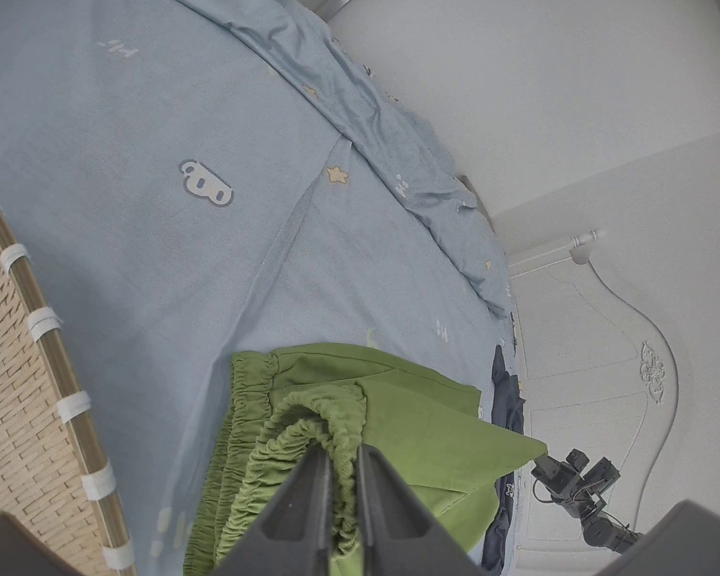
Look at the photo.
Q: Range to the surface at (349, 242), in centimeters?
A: Around 30.1 centimeters.
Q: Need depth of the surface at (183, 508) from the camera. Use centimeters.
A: It's roughly 8.7 centimeters from the lens.
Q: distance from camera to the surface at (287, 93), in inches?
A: Maybe 12.5 inches.
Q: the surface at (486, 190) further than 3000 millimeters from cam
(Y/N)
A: N
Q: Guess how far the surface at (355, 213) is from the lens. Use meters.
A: 0.333 meters from the camera.
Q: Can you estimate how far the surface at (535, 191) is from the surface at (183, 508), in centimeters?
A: About 200.5 centimeters apart.
